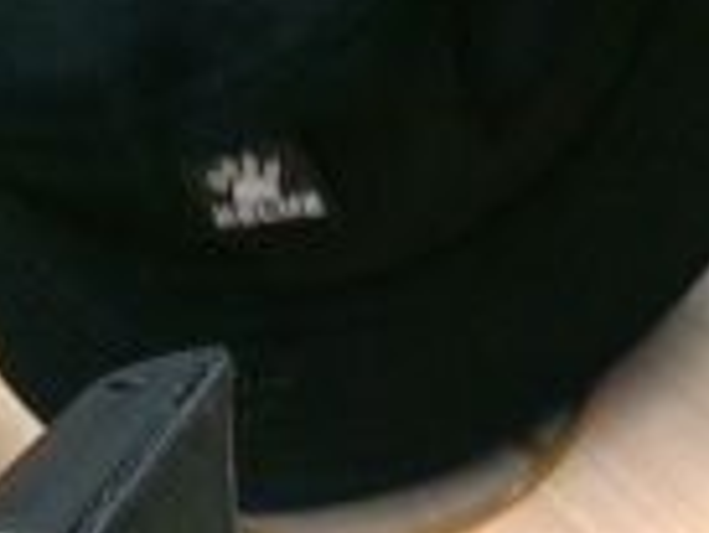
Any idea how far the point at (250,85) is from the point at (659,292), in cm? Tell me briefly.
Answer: Around 14.1 cm.
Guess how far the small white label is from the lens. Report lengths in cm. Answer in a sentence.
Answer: I'd say 24.2 cm.
